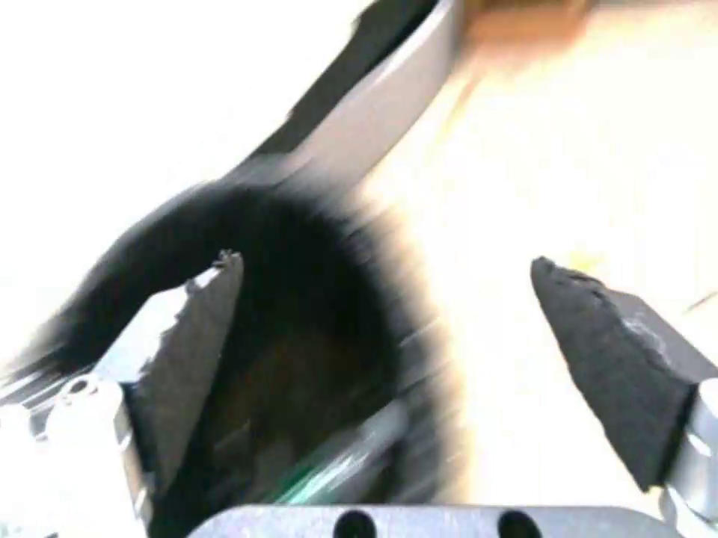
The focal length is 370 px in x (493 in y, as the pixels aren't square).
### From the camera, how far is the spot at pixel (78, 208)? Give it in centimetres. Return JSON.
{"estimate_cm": 50}

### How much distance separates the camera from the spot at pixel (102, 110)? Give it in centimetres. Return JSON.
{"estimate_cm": 51}

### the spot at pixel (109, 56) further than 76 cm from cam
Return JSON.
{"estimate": false}

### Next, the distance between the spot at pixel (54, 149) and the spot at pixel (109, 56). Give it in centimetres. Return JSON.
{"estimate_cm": 13}

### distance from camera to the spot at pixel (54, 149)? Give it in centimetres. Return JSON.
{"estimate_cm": 47}

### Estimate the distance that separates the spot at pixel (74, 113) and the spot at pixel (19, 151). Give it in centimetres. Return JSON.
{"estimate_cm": 7}

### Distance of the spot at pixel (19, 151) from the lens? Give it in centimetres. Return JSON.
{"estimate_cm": 45}

